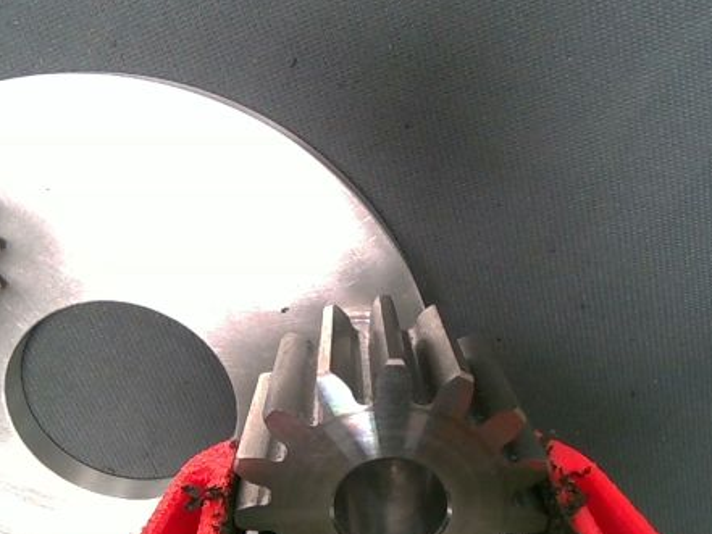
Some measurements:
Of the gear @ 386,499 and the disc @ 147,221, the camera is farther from the disc.
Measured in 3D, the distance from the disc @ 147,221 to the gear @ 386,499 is 68 mm.
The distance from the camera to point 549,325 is 136 mm.
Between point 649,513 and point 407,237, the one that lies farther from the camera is point 649,513.
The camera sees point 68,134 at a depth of 110 mm.
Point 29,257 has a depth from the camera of 118 mm.
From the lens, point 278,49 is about 115 mm away.
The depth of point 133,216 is 116 mm.
